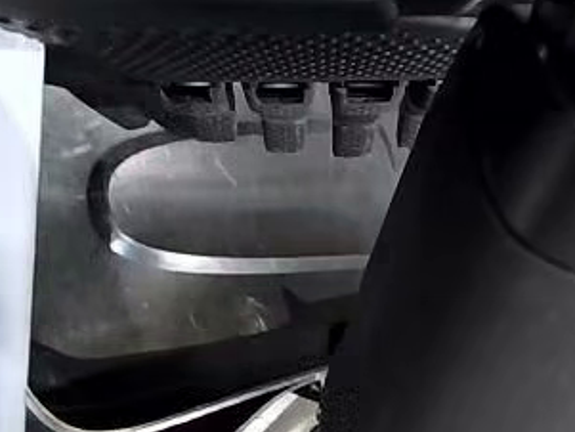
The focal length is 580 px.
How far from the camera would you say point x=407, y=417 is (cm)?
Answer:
8.7 centimeters
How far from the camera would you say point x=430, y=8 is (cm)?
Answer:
6.6 centimeters
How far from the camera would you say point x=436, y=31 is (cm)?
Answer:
7.3 centimeters
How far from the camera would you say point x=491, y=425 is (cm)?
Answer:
7.8 centimeters
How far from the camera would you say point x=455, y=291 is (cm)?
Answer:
7.4 centimeters
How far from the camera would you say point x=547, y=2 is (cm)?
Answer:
6.1 centimeters
